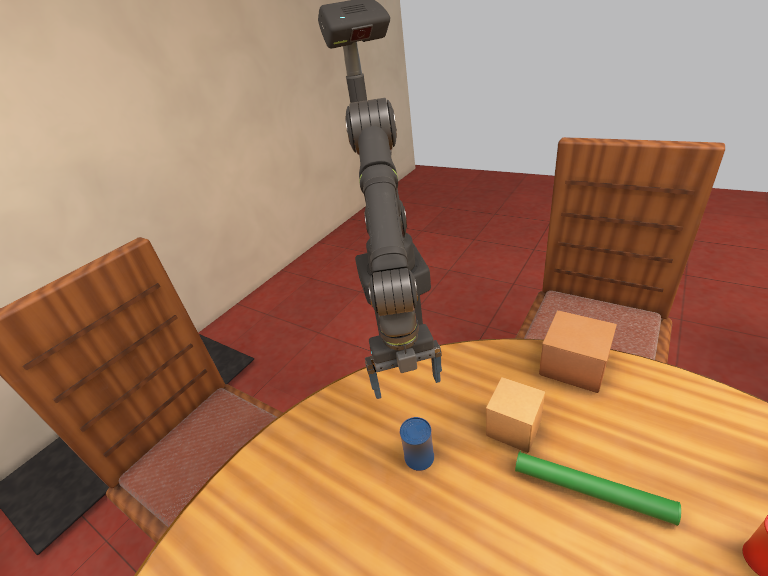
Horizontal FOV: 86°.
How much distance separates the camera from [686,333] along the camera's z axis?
6.826 feet

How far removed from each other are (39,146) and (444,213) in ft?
8.706

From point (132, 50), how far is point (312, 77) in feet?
4.154

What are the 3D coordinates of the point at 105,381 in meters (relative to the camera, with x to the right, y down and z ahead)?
(-0.768, 0.258, 1.141)

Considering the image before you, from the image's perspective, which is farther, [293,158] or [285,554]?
[293,158]

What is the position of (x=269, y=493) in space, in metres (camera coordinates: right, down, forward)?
(-0.230, 0.413, 0.831)

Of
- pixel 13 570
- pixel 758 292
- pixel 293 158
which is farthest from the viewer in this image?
pixel 293 158

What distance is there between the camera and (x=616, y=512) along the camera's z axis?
0.717 metres

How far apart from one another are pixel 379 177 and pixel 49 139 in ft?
5.926

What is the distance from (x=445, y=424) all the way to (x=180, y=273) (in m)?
2.069

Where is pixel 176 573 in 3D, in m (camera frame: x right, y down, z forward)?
(-0.367, 0.506, 0.733)

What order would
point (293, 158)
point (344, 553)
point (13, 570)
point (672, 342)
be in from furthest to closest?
point (293, 158)
point (672, 342)
point (13, 570)
point (344, 553)

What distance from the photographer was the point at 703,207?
1236mm

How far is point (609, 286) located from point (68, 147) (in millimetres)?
2351

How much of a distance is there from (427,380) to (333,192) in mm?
2685

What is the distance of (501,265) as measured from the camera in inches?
109.59

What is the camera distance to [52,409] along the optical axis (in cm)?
104.5

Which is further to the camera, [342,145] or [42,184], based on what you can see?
[342,145]

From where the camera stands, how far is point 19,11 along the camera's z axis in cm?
162.1

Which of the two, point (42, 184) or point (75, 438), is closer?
point (75, 438)

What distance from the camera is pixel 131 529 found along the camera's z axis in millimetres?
1643

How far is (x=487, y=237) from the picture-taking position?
310.6 cm

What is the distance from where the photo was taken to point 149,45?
2035 mm
